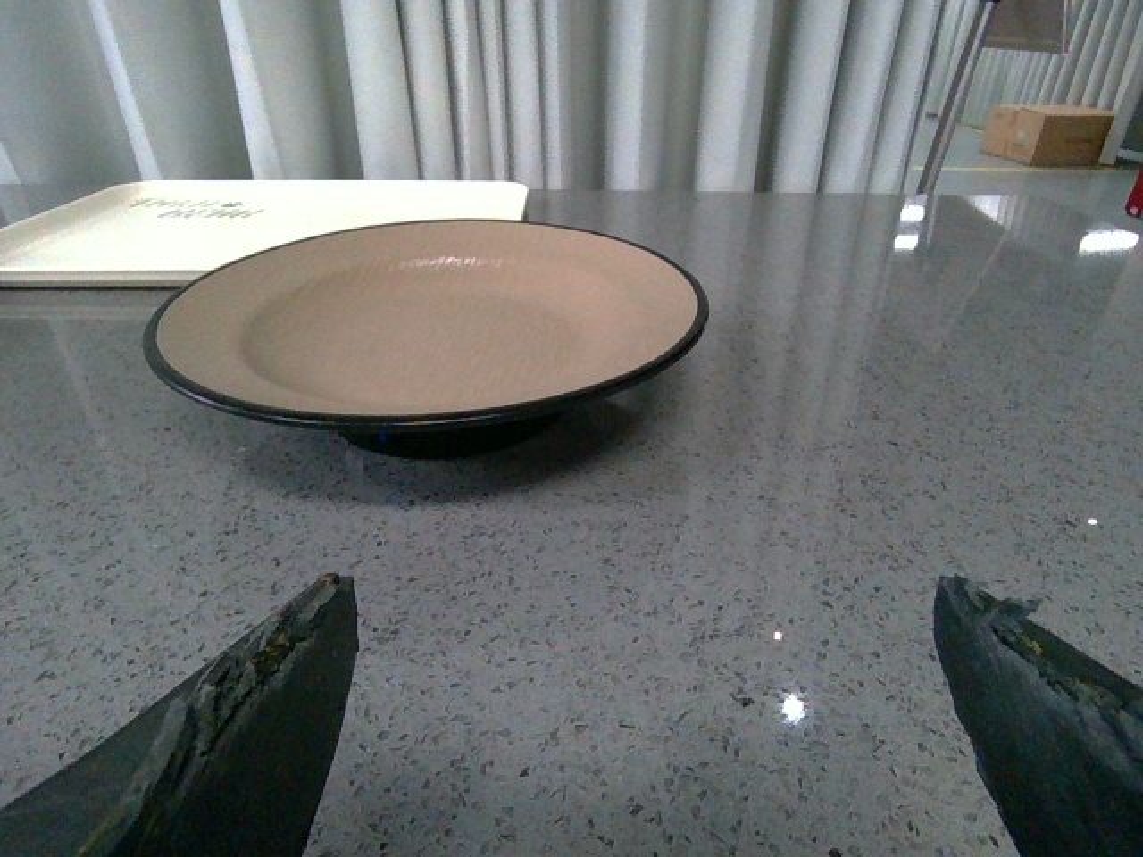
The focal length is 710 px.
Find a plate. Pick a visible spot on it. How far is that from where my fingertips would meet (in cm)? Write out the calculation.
Where the fingertips would meet: at (627, 596), depth ≈ 10.0 cm
Plate: at (431, 313), depth ≈ 35.4 cm
Ahead = object depth - fingertip depth = 35.4 - 10.0 = 25.4 cm
Right of the fingertips ≈ -7.8 cm
Down from the fingertips ≈ -8.4 cm
Total distance = sqrt(ahead^2 + right^2 + down^2) = sqrt(25.4^2 + (-7.8)^2 + (-8.4)^2) = 27.9 cm
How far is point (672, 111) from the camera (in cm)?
69.5
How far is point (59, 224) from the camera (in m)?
0.556
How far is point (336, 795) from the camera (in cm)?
15.7
